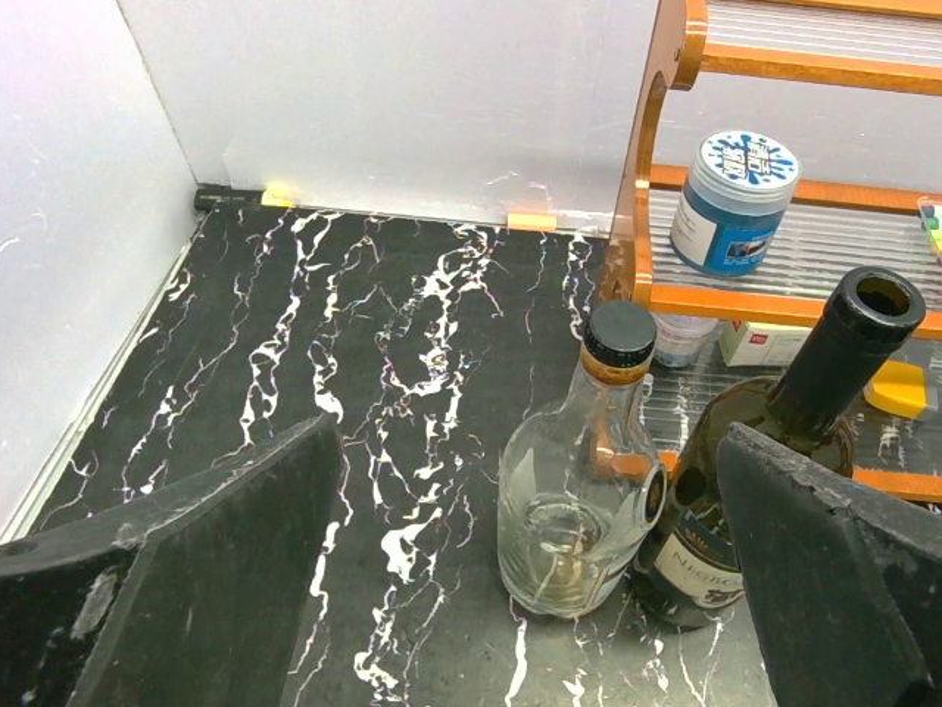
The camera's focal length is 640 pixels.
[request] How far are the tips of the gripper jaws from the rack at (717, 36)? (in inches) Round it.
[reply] 11 in in a straight line.
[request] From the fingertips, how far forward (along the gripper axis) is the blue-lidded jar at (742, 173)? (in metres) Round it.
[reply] Estimated 0.24 m.
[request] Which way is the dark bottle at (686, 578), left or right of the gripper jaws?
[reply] Right.
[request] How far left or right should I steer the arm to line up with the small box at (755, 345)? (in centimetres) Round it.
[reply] 18 cm to the right, approximately.
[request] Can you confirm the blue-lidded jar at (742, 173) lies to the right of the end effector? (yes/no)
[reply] Yes.
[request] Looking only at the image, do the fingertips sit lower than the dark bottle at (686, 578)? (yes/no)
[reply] No.
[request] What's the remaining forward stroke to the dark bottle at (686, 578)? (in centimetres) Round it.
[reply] 5 cm in the pointing direction.
